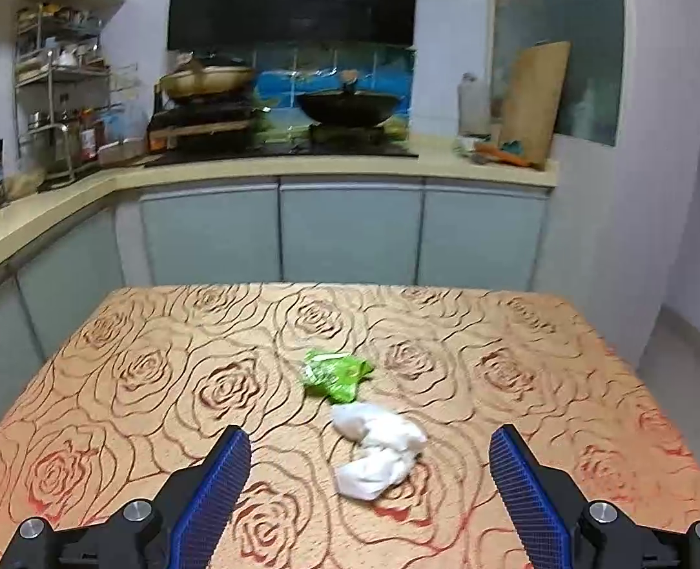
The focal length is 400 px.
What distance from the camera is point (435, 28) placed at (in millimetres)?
1263

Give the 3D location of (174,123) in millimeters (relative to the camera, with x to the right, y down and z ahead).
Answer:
(-482, -453, 959)

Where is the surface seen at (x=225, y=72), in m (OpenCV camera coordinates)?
(-0.346, -0.597, 0.960)

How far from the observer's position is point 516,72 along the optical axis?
3.602 feet

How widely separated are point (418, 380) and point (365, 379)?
0.048m

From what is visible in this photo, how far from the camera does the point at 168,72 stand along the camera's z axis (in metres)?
1.206

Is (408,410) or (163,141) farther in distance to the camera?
(163,141)

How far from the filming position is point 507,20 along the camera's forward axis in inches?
45.33

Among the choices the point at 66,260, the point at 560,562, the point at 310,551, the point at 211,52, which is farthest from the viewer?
the point at 211,52

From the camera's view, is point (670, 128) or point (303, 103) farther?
point (303, 103)

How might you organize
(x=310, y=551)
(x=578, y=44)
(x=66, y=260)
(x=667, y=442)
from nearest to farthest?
(x=310, y=551) < (x=667, y=442) < (x=66, y=260) < (x=578, y=44)

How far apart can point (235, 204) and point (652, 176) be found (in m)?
1.022

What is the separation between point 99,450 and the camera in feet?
0.819

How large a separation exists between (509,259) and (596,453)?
898mm

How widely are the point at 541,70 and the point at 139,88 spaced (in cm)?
135.6

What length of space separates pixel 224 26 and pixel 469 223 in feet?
3.415

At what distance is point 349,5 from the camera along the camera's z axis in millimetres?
1126

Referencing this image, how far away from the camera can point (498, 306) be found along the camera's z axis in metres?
0.479

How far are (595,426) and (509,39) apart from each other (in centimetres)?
139.1

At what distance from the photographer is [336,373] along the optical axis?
0.323 meters

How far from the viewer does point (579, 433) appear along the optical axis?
0.277 meters

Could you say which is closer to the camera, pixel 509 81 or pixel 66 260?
pixel 66 260

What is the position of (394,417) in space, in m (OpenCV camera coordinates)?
(0.030, 0.089, 0.256)
